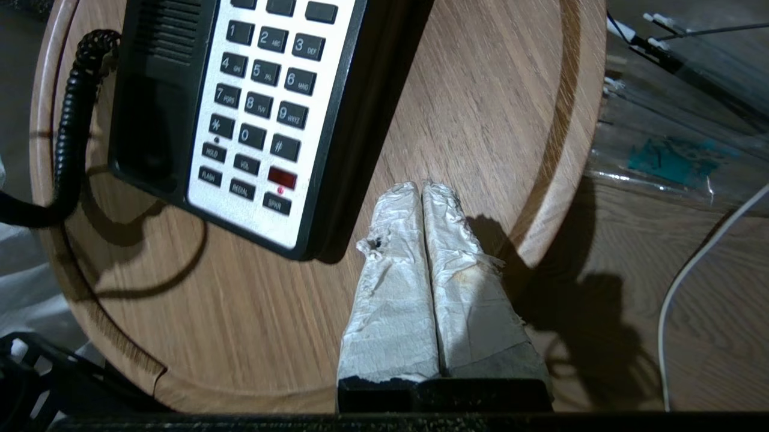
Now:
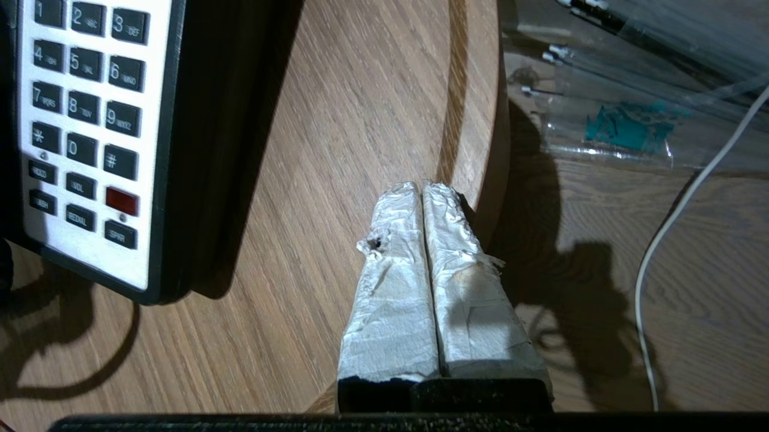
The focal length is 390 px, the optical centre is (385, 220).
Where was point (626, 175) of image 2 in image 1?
[664, 203]
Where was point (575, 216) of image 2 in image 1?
[608, 237]
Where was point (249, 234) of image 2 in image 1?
[369, 204]
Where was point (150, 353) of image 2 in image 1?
[269, 293]
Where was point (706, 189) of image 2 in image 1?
[742, 225]
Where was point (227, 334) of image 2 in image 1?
[341, 283]
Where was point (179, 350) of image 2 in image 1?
[295, 293]
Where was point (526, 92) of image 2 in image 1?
hidden
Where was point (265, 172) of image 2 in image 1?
[390, 156]
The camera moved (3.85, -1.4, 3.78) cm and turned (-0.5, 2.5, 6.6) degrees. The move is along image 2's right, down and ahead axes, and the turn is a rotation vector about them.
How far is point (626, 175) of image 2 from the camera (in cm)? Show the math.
Match in image 1: (664, 203)
Lens distortion: small
Corrected for the turn = (664, 203) rotated by (0.5, -2.5, -6.6) degrees = (635, 170)
Parallax in x = 635 - 626 = 9 px, too small to triangulate
Depth by eye ~ 60.6 cm
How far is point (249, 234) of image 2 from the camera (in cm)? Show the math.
Match in image 1: (369, 204)
Lens distortion: small
Corrected for the turn = (369, 204) rotated by (0.5, -2.5, -6.6) degrees = (350, 203)
Parallax in x = 350 - 249 = 101 px
Pixels from centre = 350 - 385 = -35 px
Depth = (focal length * move right - pixels from centre * move ahead) / parallax = (390 * 3.85 - (-35) * 3.78) / 101 = (1501.5 - (-132.3)) / 101 = 1633.8 / 101 = 16.2 cm
